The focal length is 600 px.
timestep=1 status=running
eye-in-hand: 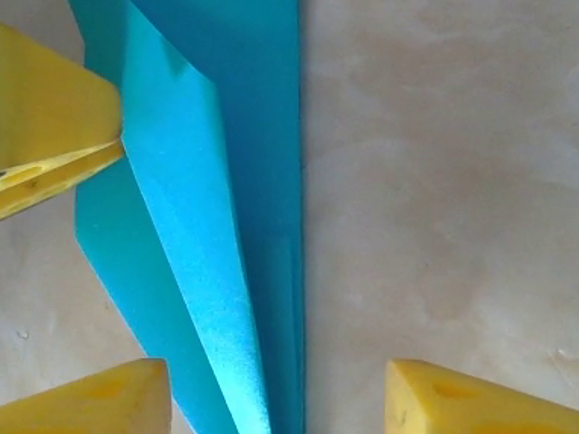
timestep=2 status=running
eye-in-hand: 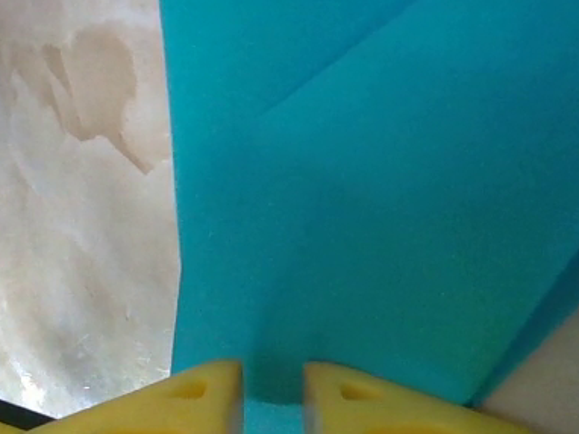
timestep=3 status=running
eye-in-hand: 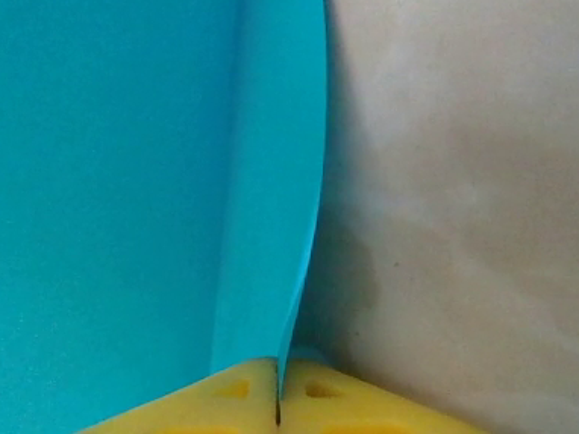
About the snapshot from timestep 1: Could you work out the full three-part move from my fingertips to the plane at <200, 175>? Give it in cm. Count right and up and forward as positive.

-2.0, +0.1, +7.2

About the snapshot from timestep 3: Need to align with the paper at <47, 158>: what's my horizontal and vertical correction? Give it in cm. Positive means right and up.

-3.9, +2.9

